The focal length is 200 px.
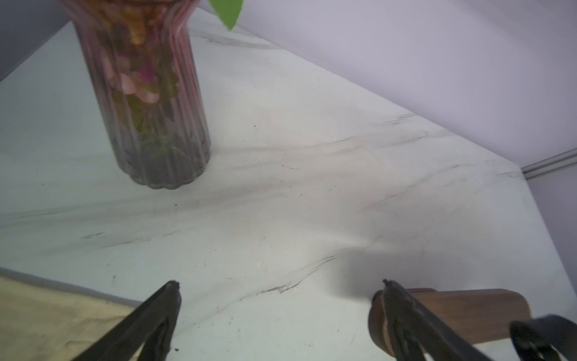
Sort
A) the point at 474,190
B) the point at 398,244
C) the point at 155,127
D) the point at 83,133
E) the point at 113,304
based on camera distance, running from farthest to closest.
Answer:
1. the point at 474,190
2. the point at 398,244
3. the point at 83,133
4. the point at 113,304
5. the point at 155,127

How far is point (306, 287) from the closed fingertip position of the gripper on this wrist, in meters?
0.192

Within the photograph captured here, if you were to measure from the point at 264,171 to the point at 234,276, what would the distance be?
142 millimetres

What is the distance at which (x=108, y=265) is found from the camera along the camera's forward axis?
20.7 cm

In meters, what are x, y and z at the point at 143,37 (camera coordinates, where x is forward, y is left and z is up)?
(0.112, 0.078, 0.073)

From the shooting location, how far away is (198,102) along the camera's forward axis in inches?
7.54

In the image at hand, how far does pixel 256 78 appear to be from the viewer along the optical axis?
0.383 meters

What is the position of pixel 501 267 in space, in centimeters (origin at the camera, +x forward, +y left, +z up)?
(41.5, -44.8, -17.2)

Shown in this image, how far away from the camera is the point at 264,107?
36.1 centimetres

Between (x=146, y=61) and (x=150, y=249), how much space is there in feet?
0.602

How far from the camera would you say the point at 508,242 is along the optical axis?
1.495 feet

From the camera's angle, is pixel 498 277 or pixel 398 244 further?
pixel 498 277

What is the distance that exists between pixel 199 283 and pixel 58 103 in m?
0.269

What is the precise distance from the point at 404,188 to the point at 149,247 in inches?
17.07

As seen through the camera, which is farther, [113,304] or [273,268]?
[273,268]

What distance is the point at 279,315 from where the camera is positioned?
242 mm

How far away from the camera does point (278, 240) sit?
0.909ft

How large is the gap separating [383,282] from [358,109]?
326 millimetres

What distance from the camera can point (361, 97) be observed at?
47.8cm

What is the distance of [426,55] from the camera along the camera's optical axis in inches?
17.14

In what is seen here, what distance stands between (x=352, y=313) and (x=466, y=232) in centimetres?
32.8

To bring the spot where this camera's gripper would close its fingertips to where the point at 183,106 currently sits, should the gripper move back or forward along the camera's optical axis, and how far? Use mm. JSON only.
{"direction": "forward", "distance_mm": 76}

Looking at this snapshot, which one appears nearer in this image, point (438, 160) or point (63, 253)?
point (63, 253)

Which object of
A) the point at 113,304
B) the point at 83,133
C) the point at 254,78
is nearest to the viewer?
the point at 113,304

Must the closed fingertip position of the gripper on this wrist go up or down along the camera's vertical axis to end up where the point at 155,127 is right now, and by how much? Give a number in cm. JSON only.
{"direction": "up", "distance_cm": 9.0}

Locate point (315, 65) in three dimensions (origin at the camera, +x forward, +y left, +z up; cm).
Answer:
(46.2, -7.2, 24.0)

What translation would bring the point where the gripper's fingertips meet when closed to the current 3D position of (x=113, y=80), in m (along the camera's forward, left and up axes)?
(0.037, 0.111, 0.110)
